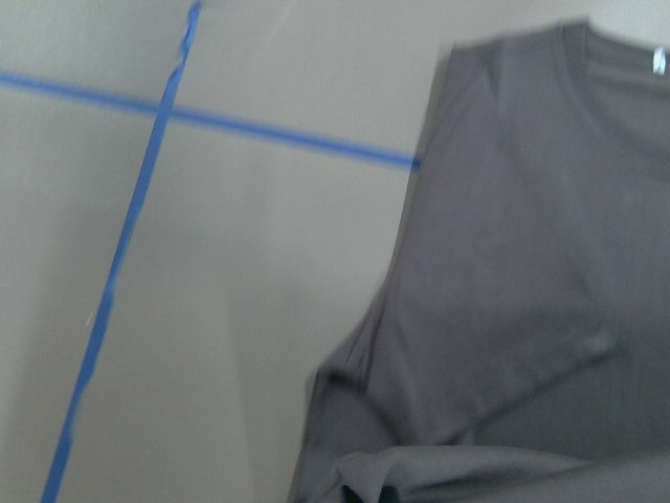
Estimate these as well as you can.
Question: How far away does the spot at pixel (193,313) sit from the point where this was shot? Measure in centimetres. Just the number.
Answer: 34.3

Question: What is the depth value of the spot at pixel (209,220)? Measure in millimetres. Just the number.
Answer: 356

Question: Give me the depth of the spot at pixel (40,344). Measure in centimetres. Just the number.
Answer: 33.9

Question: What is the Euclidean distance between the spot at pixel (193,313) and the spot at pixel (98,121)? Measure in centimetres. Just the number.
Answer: 16.6

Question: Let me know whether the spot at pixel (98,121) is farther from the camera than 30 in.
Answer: Nope

